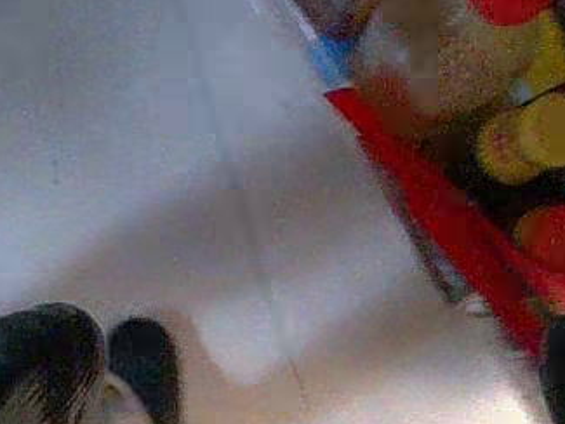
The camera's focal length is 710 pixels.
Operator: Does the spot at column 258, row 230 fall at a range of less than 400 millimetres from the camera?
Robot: no
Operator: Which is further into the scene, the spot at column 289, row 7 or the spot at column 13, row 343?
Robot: the spot at column 289, row 7
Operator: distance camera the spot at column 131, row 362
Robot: 604 millimetres
